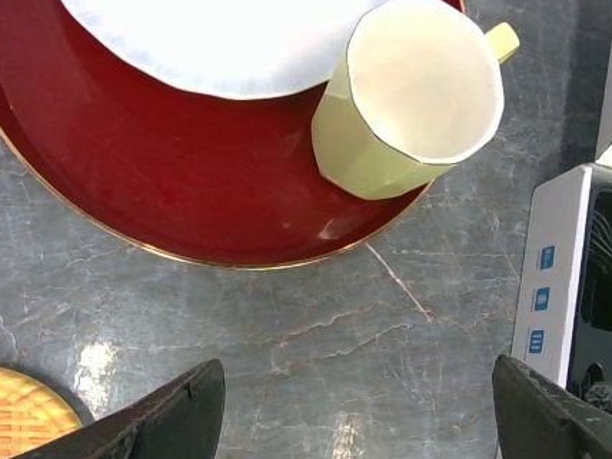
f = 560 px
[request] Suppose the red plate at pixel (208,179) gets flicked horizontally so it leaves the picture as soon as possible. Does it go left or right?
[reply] Left
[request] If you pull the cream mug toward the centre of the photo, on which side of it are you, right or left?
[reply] Left
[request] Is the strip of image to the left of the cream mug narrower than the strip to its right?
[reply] No
